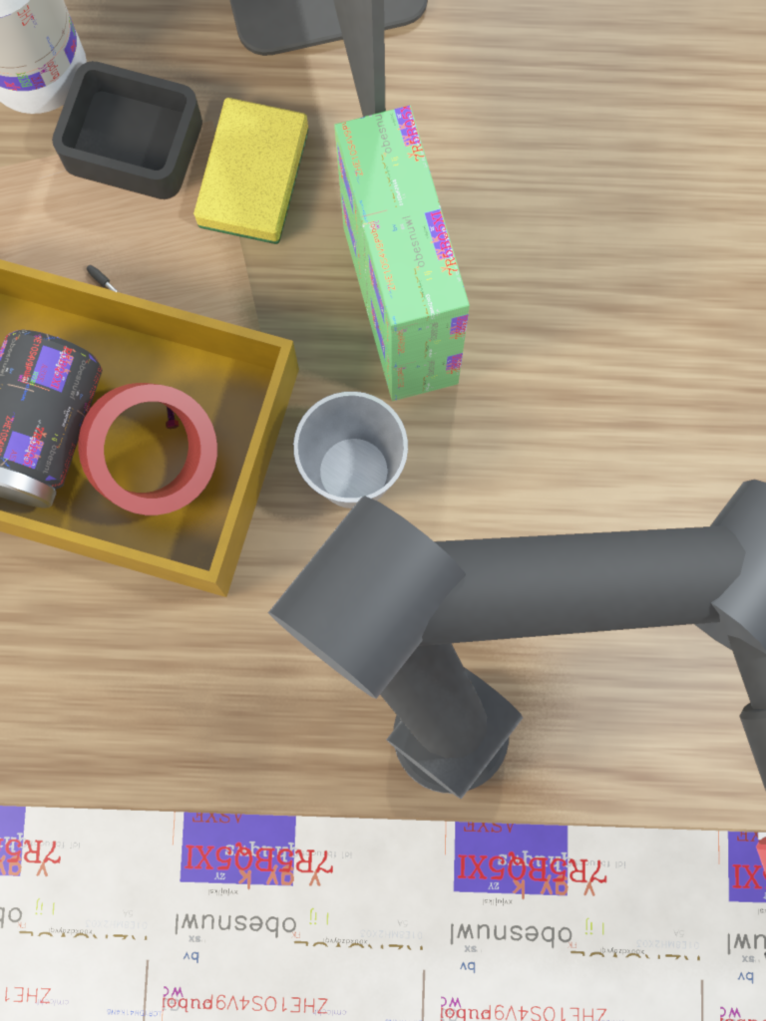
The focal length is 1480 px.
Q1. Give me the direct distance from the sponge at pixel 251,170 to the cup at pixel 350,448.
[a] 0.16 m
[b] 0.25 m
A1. b

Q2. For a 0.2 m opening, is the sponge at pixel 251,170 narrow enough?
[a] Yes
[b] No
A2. a

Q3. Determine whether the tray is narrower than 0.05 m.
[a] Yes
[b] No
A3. b

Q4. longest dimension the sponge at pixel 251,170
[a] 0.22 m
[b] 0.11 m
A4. b

